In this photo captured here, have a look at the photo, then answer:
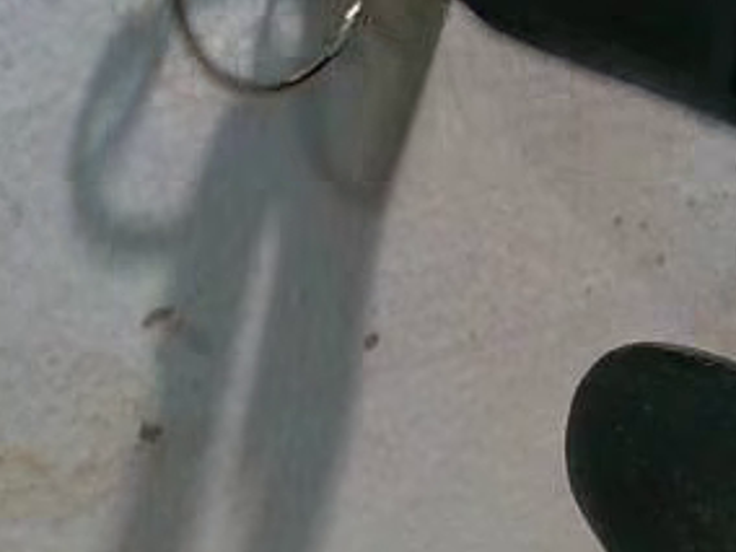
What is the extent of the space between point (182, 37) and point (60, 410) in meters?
0.072

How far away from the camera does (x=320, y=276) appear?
8.56 inches

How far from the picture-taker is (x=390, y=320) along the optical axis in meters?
0.232

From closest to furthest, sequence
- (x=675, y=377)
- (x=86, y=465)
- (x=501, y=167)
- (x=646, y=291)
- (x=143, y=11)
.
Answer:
(x=675, y=377), (x=143, y=11), (x=86, y=465), (x=501, y=167), (x=646, y=291)

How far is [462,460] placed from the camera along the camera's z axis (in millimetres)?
262

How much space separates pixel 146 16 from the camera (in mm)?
174

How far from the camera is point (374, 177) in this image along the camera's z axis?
0.708ft

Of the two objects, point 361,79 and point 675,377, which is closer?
point 675,377

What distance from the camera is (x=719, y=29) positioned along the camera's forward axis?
0.144 metres

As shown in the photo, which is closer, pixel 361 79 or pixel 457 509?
pixel 361 79

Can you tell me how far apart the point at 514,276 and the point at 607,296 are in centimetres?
3.2

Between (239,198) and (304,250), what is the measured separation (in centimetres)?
2.0

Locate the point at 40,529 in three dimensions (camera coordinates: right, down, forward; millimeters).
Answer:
(-64, 50, 199)

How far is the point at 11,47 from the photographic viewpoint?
16.2cm

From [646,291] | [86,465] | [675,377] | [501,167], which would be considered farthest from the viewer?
[646,291]

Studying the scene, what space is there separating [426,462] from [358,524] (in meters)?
0.022

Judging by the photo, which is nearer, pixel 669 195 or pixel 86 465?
pixel 86 465

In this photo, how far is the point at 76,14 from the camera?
167 mm

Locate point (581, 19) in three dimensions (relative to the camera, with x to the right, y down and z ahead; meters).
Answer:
(0.029, -0.036, 0.156)

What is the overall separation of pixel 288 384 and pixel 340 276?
2.6cm

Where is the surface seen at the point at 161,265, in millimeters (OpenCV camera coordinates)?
(-38, -2, 194)

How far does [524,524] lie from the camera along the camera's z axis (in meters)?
0.283

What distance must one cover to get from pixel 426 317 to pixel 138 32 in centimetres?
9.5
